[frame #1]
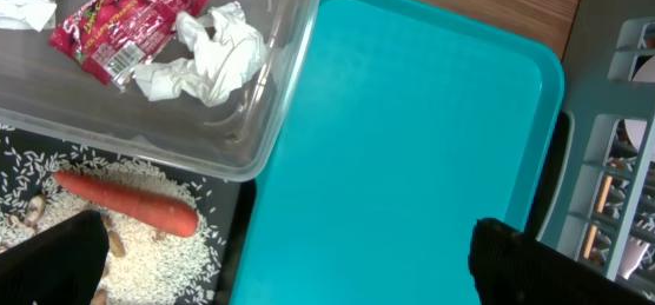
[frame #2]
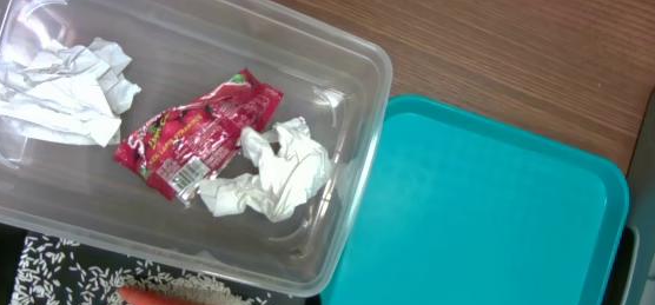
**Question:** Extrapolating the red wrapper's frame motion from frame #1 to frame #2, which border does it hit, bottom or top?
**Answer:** Bottom

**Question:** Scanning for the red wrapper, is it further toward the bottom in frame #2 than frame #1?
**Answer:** Yes

